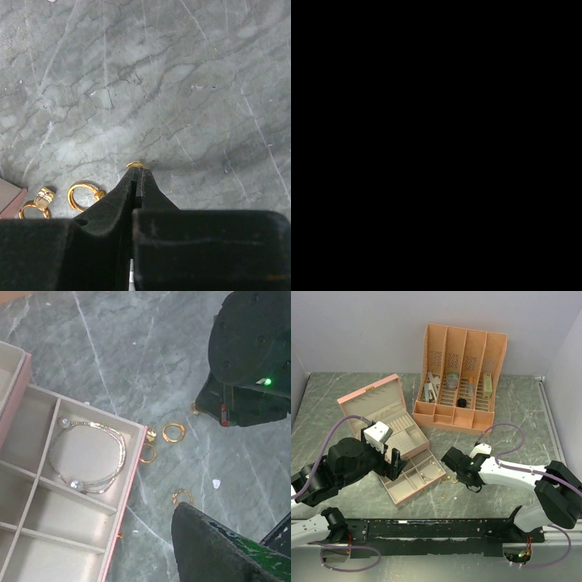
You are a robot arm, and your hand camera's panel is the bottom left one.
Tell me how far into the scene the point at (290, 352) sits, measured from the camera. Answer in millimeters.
approximately 229 millimeters
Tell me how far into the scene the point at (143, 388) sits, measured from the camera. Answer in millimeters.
approximately 454 millimeters
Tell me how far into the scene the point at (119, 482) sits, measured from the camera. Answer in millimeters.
approximately 396 millimeters
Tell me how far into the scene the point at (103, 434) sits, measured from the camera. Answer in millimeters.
approximately 413 millimeters
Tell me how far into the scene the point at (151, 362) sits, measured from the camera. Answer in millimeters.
approximately 469 millimeters
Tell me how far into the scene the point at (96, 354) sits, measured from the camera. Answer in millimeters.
approximately 453 millimeters
